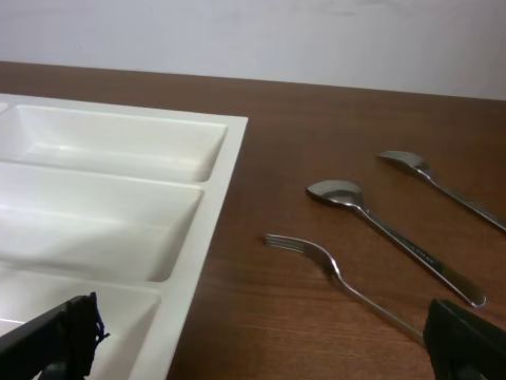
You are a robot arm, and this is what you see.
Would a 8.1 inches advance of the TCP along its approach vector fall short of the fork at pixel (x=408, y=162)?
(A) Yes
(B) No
(A)
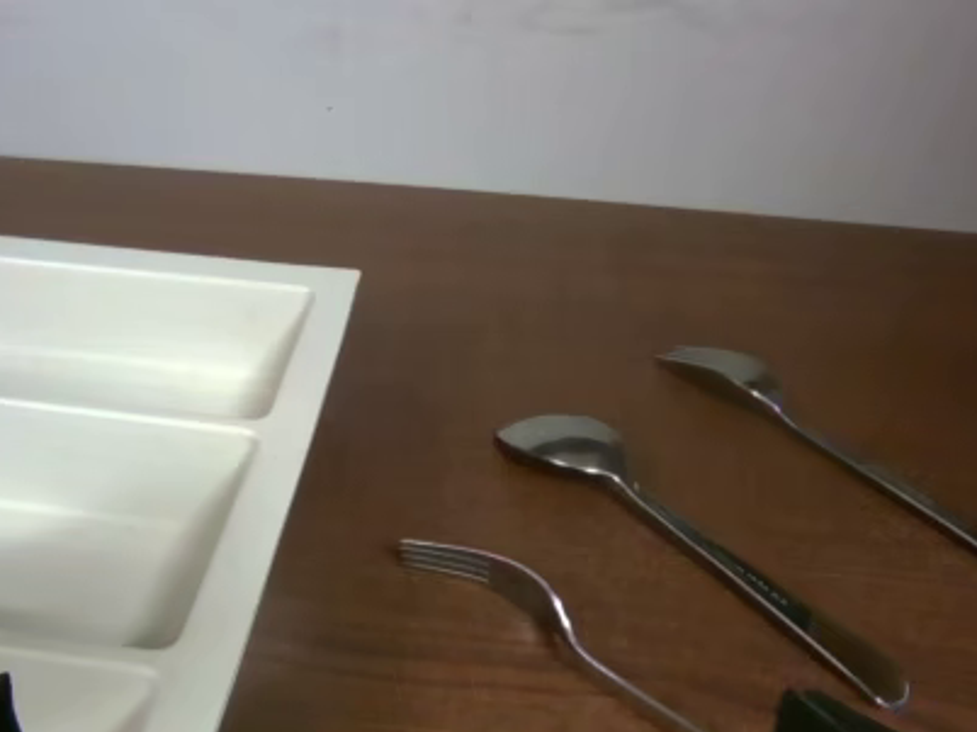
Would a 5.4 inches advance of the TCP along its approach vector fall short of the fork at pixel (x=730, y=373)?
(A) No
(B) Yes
(B)
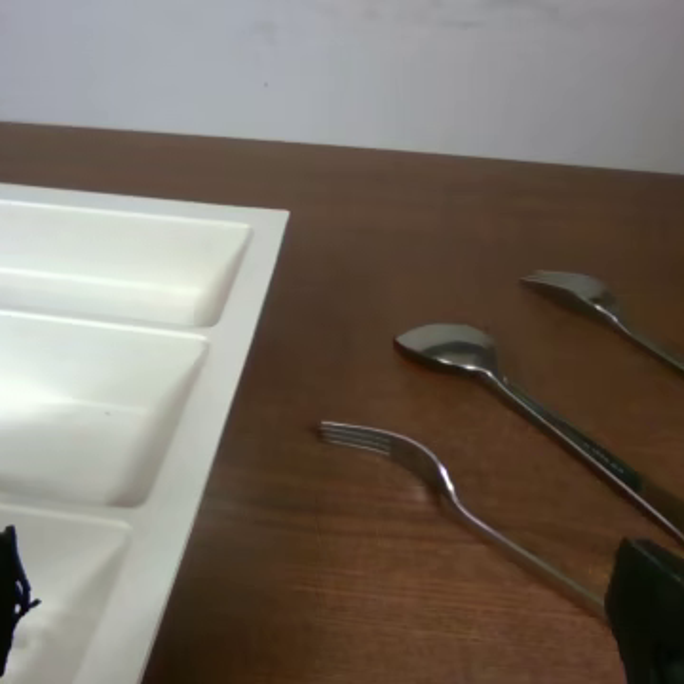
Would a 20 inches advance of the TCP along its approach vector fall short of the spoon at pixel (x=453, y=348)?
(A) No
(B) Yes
(A)
